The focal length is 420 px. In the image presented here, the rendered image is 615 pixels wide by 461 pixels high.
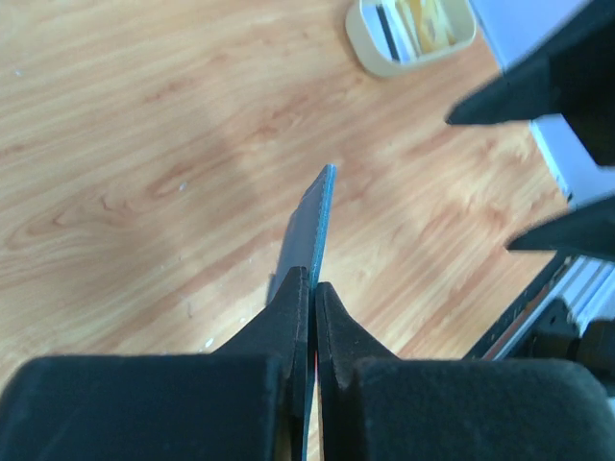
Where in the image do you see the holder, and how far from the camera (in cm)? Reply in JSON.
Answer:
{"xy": [319, 215], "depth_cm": 14.3}

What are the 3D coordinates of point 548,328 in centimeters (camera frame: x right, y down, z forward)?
(35.5, 14.5, 59.7)

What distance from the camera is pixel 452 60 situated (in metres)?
0.598

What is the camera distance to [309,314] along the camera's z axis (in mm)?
113

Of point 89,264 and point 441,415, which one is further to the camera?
point 89,264

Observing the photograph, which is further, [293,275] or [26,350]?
[26,350]

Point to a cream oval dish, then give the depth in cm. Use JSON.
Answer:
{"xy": [364, 44], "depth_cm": 49.7}

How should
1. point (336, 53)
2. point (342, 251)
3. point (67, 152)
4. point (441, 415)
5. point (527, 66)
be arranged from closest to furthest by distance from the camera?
point (441, 415) < point (527, 66) < point (67, 152) < point (342, 251) < point (336, 53)

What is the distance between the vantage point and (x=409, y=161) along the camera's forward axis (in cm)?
53.6

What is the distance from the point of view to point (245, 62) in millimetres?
454

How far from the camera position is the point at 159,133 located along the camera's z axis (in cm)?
40.4

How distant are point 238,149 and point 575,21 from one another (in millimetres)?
320

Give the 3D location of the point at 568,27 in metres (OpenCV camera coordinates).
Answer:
(0.115, -0.090, 0.179)

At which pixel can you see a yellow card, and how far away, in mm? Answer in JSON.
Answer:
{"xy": [413, 20], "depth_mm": 561}

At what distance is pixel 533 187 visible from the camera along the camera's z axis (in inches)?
25.19

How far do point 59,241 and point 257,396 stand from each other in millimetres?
379

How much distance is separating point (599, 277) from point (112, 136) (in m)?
0.749

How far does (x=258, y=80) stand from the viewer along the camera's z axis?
0.457 metres

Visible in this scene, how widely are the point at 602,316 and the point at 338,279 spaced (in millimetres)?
505

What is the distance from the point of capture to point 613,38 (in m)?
0.179
